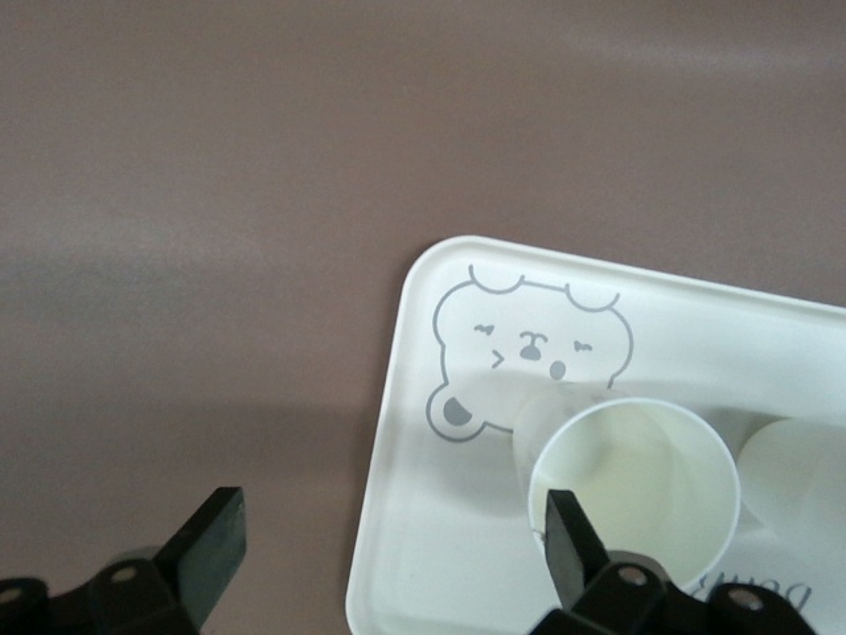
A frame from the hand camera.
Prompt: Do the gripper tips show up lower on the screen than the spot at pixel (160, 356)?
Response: Yes.

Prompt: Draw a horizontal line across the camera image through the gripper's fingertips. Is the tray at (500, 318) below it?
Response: No.

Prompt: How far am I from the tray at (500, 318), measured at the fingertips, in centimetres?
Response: 12.5 cm in a straight line.

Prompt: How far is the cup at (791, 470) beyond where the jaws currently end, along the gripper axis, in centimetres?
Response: Around 6.6 cm forward.

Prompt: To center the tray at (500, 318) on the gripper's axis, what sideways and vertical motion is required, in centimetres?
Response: Move 4.7 cm right and 5.6 cm up.

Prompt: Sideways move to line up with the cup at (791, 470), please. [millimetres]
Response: Roughly 175 mm right.

